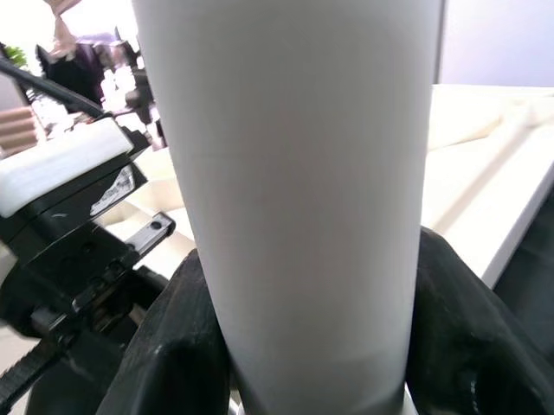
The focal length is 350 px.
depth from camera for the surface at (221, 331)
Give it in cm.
roughly 6.0 centimetres
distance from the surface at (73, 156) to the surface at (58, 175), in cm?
roughly 0.8 centimetres
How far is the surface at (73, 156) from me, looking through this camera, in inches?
roughly 4.7 inches
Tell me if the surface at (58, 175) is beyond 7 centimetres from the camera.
yes
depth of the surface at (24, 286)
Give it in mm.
roughly 134 millimetres
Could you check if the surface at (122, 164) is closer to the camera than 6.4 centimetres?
no
